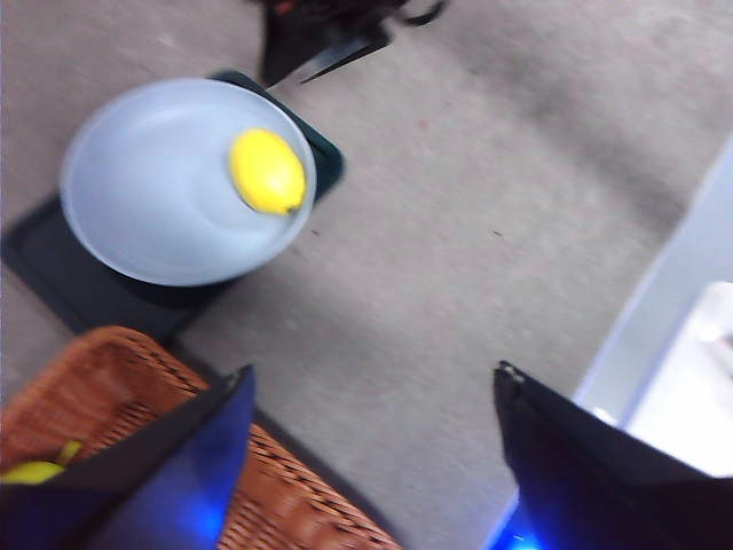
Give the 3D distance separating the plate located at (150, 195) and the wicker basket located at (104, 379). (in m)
0.170

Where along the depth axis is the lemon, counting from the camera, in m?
0.422

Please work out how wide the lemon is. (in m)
0.059

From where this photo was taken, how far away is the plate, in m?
0.459

